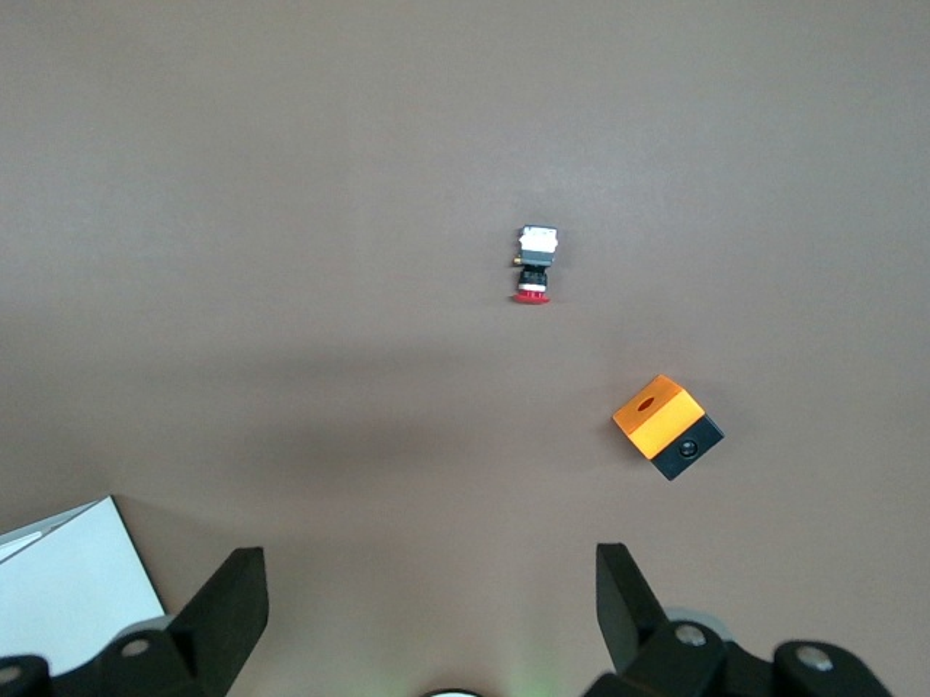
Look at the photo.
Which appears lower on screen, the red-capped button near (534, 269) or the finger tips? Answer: the finger tips
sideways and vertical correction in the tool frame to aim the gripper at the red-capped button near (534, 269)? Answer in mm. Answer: 82 millimeters to the right and 95 millimeters up
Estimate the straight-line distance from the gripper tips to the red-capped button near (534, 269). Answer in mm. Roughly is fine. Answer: 446 millimeters
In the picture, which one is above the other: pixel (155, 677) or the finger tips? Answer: the finger tips
